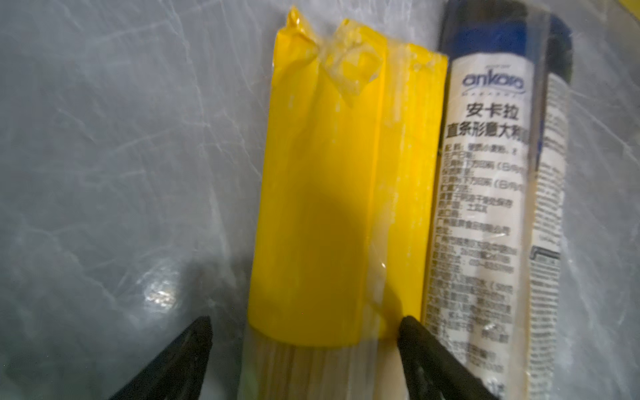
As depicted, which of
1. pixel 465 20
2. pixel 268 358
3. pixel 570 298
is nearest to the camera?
pixel 268 358

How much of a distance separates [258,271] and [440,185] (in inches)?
3.75

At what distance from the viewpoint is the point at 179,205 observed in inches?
3.99

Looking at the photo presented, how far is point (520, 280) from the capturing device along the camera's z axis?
3.88 inches

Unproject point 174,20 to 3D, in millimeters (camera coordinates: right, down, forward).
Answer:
(-61, -79, 103)

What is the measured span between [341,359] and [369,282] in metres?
0.029

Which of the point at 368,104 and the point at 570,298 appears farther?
the point at 570,298

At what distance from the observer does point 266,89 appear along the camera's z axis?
11.2 cm

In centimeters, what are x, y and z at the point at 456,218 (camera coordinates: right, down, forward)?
(7.1, 0.7, 10.6)

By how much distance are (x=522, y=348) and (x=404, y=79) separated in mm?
120

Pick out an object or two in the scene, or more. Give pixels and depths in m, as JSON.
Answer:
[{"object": "navy bag", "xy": [485, 173], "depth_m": 0.106}, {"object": "yellow bag", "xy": [329, 207], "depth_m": 0.087}]

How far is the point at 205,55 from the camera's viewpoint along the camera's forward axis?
0.347ft

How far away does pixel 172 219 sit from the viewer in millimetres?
101

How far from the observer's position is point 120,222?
9.6 cm

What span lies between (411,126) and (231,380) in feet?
0.447

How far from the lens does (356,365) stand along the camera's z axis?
86 millimetres

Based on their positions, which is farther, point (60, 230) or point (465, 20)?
point (465, 20)

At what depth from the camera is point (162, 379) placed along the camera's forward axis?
2.42 inches
